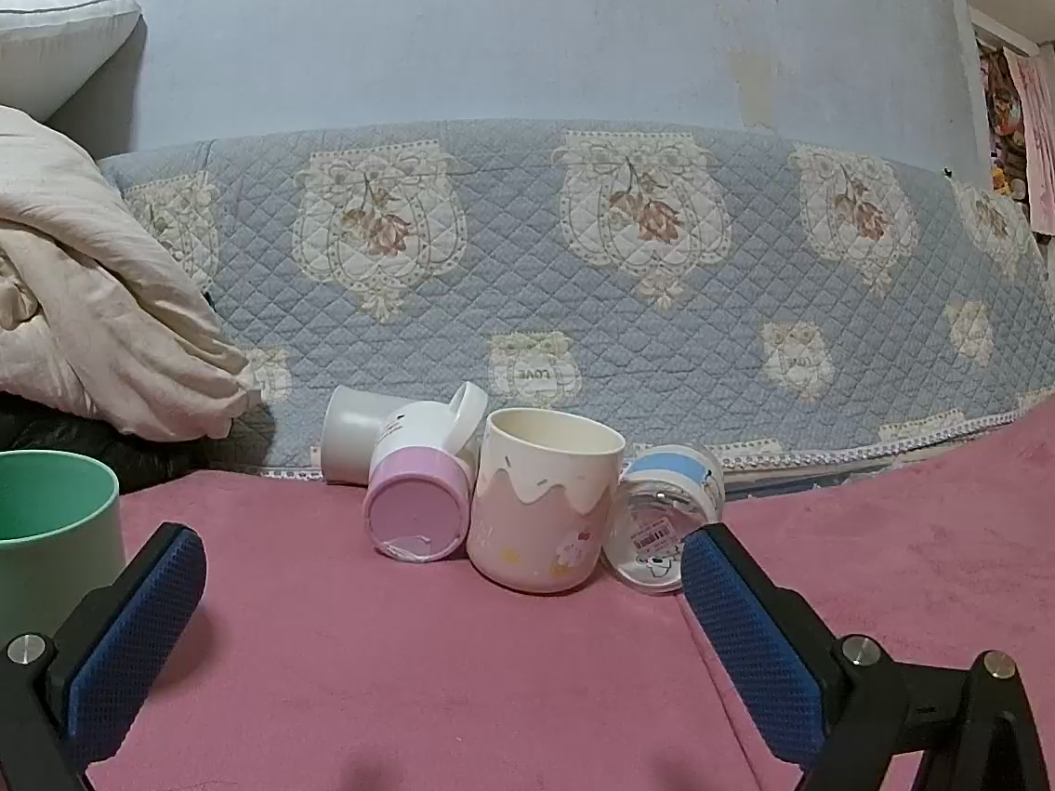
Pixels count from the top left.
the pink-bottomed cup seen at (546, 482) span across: 7.6 centimetres.
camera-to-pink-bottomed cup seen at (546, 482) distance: 29.4 centimetres.
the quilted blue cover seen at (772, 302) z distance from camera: 54.6 centimetres.
